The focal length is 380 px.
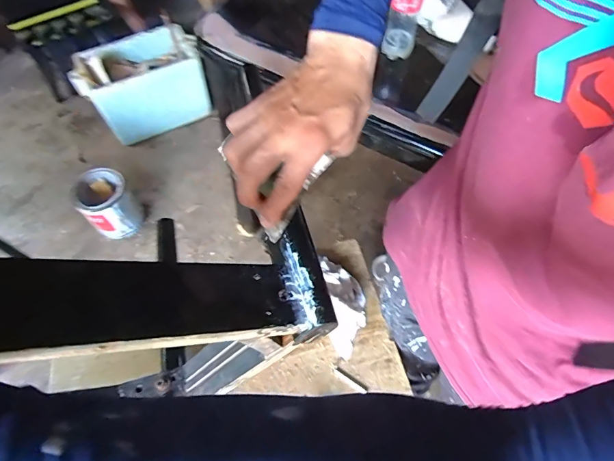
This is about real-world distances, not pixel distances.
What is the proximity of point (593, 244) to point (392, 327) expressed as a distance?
463 millimetres

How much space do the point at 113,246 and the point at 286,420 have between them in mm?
1329

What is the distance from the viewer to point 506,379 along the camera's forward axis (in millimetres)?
398

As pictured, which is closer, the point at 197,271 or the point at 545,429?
the point at 545,429

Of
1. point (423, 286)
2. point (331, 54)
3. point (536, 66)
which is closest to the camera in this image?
point (536, 66)

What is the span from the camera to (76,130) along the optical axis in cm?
161.0

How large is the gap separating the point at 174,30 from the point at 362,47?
53.68 inches

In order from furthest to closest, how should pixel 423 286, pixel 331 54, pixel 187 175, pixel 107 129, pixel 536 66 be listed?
pixel 107 129 → pixel 187 175 → pixel 423 286 → pixel 331 54 → pixel 536 66

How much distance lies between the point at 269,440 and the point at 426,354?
0.59 m

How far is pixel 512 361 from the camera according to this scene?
38.7cm

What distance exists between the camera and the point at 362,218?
4.584ft

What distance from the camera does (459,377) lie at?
46.4 centimetres

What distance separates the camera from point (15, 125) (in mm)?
1650

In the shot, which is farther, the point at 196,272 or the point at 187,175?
the point at 187,175

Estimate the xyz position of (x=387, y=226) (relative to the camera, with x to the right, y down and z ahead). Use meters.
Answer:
(0.119, -0.007, 0.566)

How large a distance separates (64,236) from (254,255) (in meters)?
0.71

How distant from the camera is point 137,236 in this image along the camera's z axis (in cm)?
134.7

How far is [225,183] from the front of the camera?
1.45 m

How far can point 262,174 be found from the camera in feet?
1.05

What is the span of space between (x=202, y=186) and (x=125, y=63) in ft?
1.86

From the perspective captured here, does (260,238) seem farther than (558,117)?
Yes

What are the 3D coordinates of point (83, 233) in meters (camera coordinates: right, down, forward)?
(-0.832, 0.011, 1.424)

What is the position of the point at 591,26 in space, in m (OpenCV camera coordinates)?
(0.141, -0.101, 0.190)
